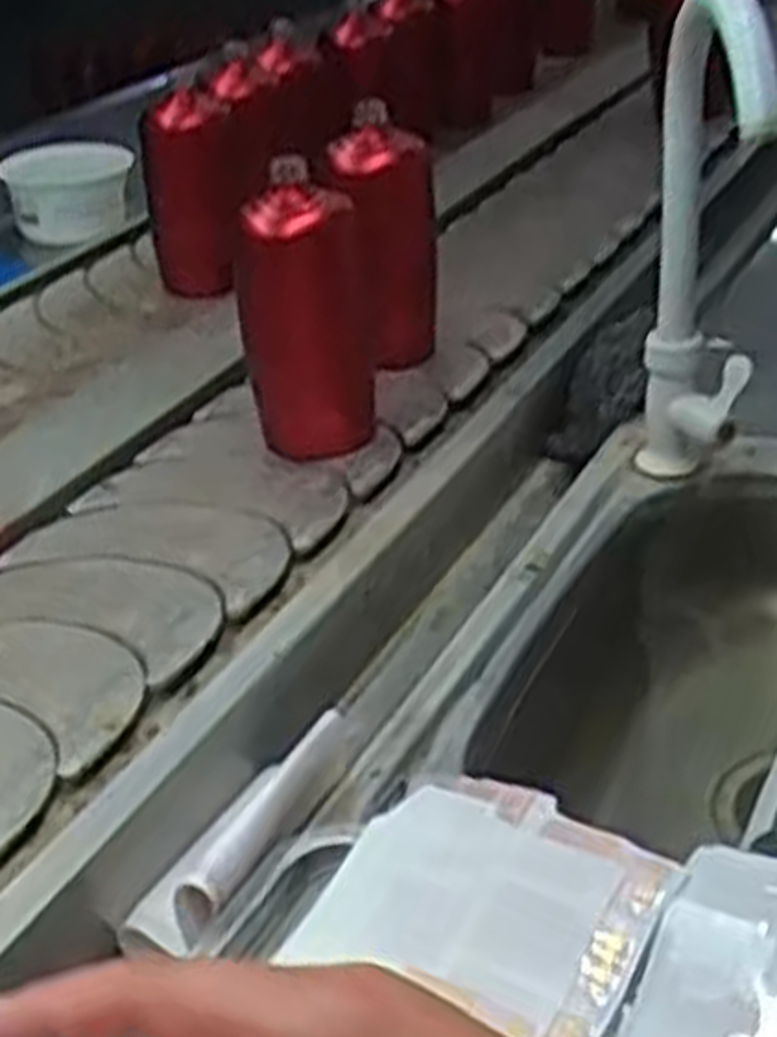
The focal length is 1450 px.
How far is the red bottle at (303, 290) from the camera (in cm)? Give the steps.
Edge pixels: (286, 154), (319, 461)
Actual span ~ 20.9 cm
Span in pixels = sqrt((319 - 286)**2 + (461 - 154)**2) = 309 px
Distance from the camera = focal length * actual span / span in pixels = 1450 * 20.9 / 309 = 98.1 cm
